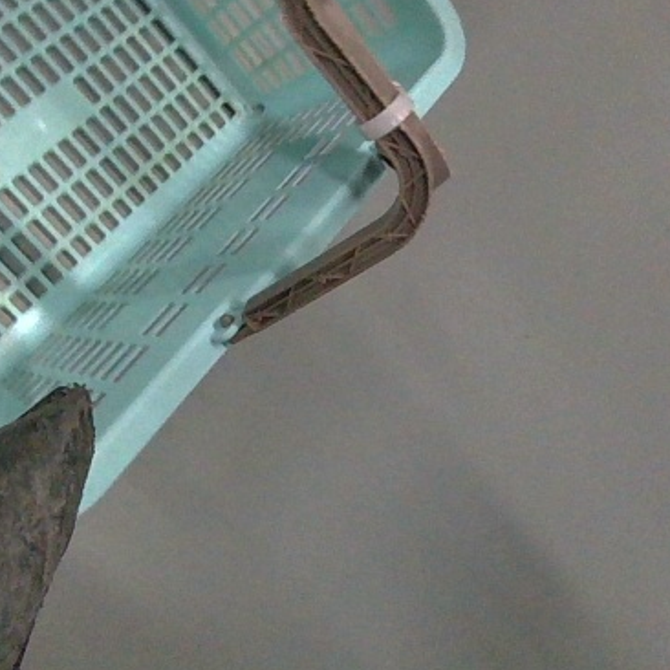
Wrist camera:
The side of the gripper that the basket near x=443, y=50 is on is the right.
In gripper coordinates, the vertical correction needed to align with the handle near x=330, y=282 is 9.2 centimeters down.
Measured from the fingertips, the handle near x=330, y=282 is 19.5 centimeters away.
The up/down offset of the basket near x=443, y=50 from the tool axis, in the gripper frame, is 4.7 centimeters down.
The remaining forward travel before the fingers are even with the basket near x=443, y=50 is 35.8 centimeters.
